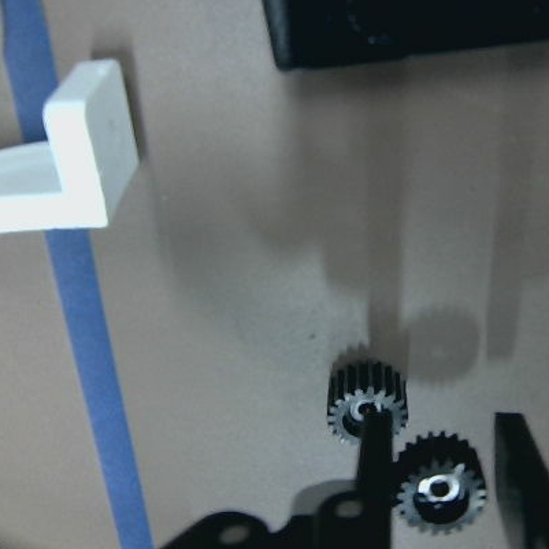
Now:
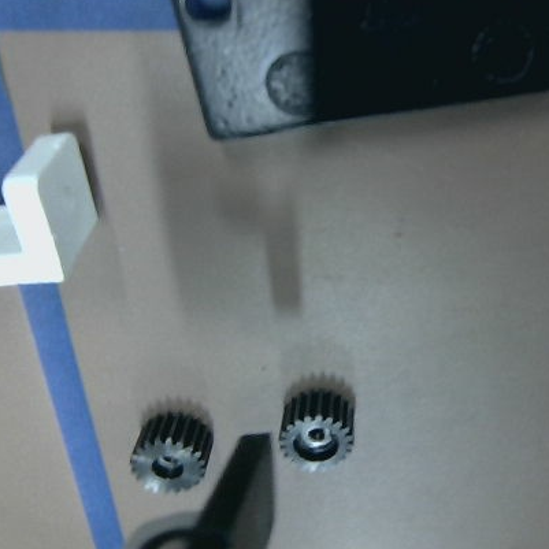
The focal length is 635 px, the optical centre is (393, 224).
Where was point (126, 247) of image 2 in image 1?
[169, 196]
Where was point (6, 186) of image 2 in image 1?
[48, 113]
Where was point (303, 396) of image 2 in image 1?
[351, 368]
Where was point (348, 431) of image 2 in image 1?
[402, 405]
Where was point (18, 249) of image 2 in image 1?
[57, 189]
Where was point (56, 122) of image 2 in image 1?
[97, 48]
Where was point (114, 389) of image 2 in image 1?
[146, 355]
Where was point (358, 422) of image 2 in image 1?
[410, 396]
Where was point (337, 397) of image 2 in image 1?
[388, 368]
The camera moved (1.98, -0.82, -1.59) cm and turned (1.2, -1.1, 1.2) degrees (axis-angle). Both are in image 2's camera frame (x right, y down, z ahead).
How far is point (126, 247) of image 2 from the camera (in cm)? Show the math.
Same point in image 1: (169, 196)
Lens distortion: small
Corrected for the turn = (169, 196) rotated by (-1.2, 1.1, -1.2) degrees = (182, 214)
Disparity in x = 182 - 126 = 56 px
Pixels from centre = 182 - 393 = -211 px
Depth = (focal length * move right - pixels from centre * move ahead) / disparity = (635 * 1.98 - (-211) * (-1.59)) / 56 = (1257.3 - 335.49) / 56 = 921.81 / 56 = 16.5 cm
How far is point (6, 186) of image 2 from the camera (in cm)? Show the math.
Same point in image 1: (48, 113)
Lens distortion: small
Corrected for the turn = (48, 113) rotated by (-1.2, 1.1, -1.2) degrees = (63, 135)
Disparity in x = 63 - 6 = 57 px
Pixels from centre = 63 - 393 = -330 px
Depth = (focal length * move right - pixels from centre * move ahead) / disparity = (635 * 1.98 - (-330) * (-1.59)) / 57 = (1257.3 - 524.7) / 57 = 732.6 / 57 = 12.9 cm
